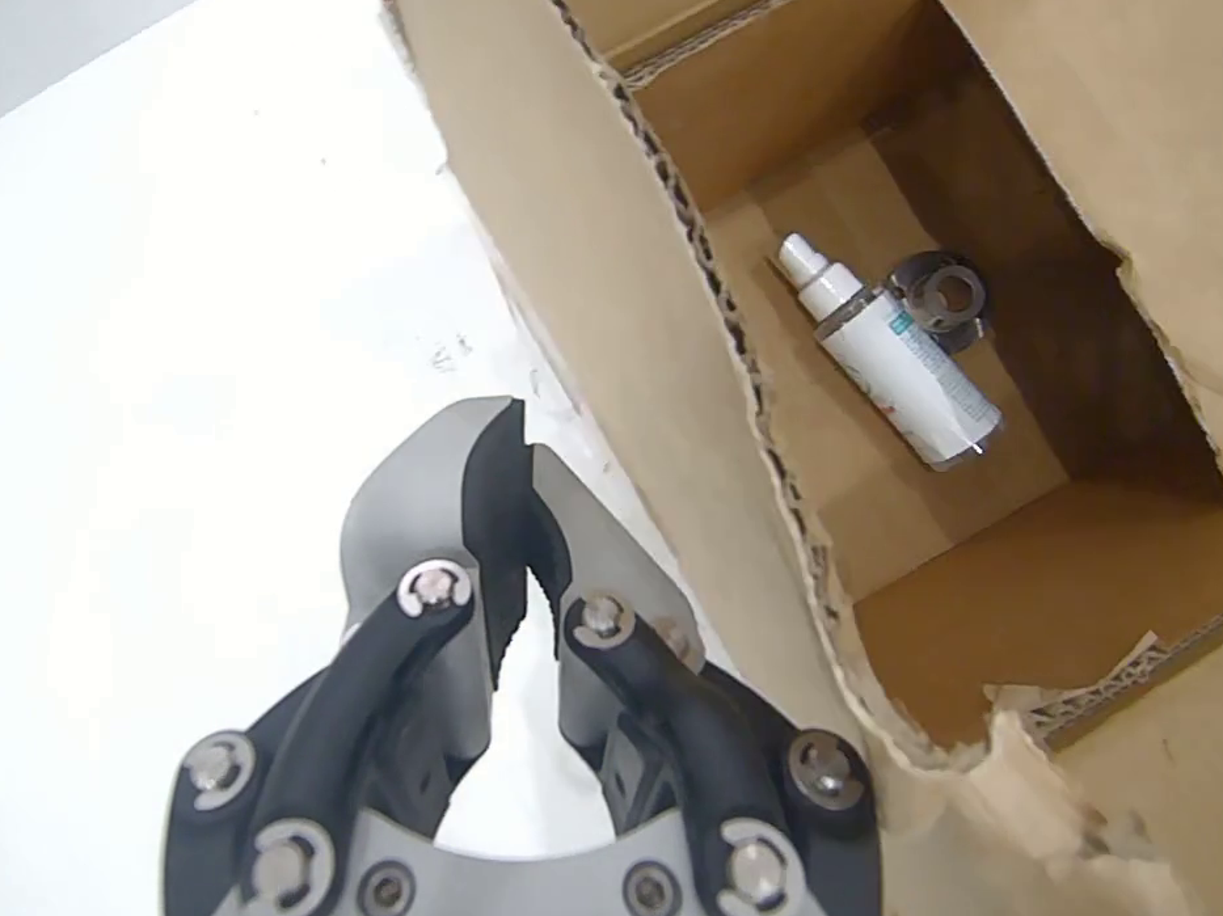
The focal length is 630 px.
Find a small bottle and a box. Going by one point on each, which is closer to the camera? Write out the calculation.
Small bottle: pixel (868, 332), depth ~ 29.8 cm
Box: pixel (1013, 11), depth ~ 20.1 cm
Compare the depths: 20.1 < 29.8
Closer to the camera: box
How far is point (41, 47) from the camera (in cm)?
38.9
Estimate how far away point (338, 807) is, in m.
0.06
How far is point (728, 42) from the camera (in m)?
0.20
